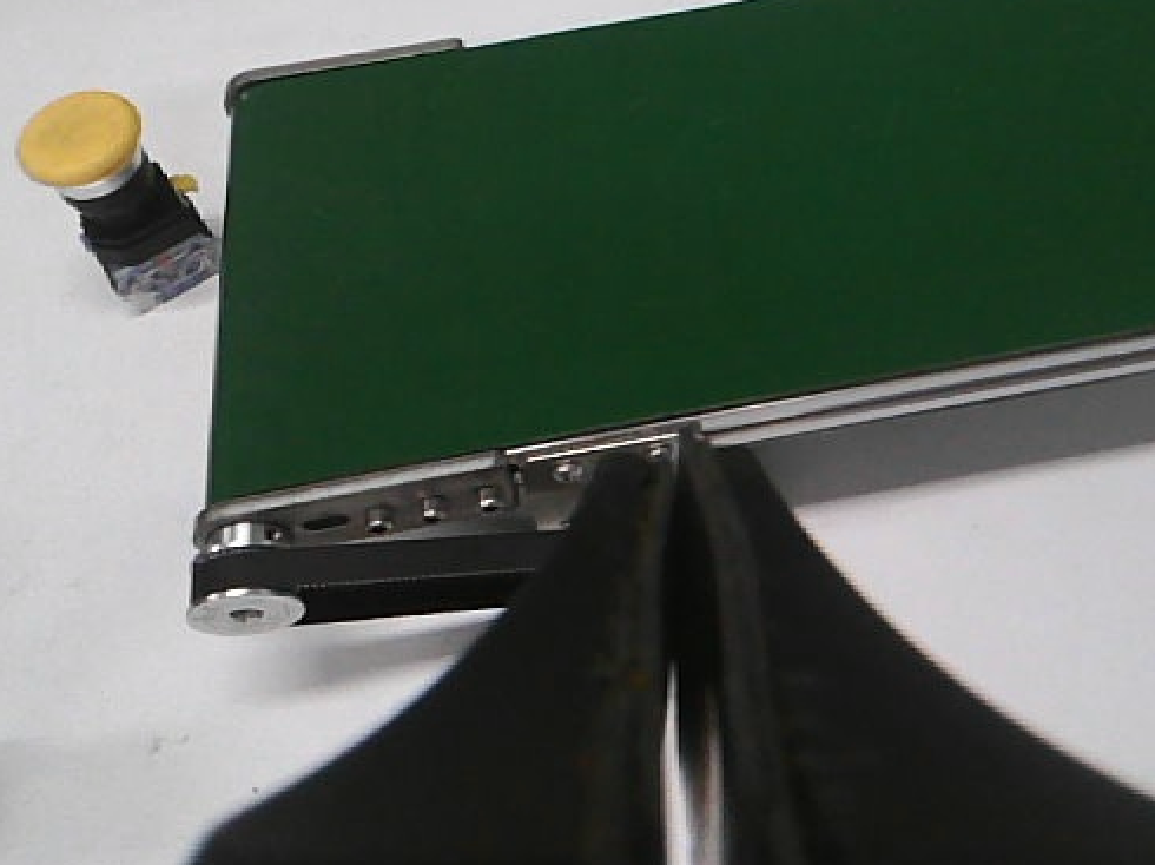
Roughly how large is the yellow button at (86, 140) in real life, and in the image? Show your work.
True span ≈ 3.7 cm
Edge pixels: (20, 140), (140, 140)
Span in the image = 140 - 20 = 120 px
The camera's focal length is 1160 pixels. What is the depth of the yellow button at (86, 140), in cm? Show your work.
Distance = focal length · true span / span in the image = 1160 · 3.7 / 120 = 35.8 cm
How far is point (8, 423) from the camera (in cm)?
39.6
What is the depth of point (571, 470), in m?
0.306
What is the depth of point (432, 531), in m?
0.308
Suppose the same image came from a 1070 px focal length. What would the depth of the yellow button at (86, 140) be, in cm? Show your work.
Distance = focal length · true span / span in the image = 1070 · 3.7 / 120 = 33.0 cm
